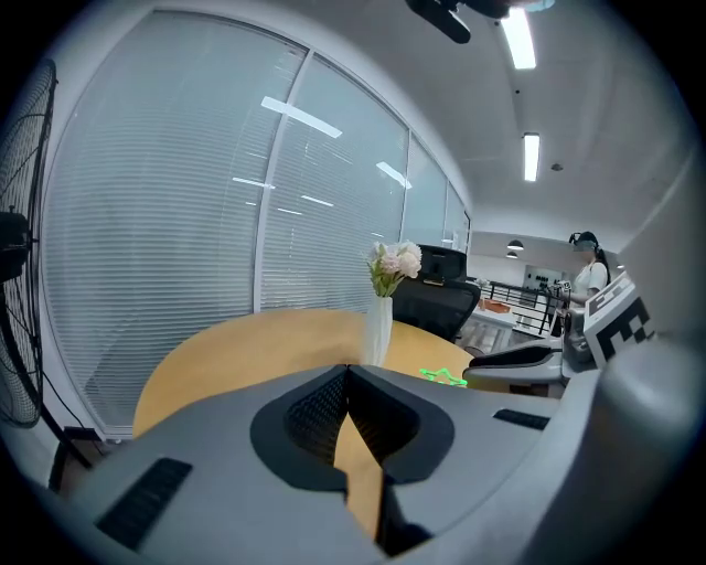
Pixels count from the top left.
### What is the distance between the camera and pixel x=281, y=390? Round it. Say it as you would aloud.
seven centimetres

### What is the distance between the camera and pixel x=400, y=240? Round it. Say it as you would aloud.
one hundred forty-four centimetres

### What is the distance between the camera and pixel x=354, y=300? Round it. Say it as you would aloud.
one hundred eighteen centimetres

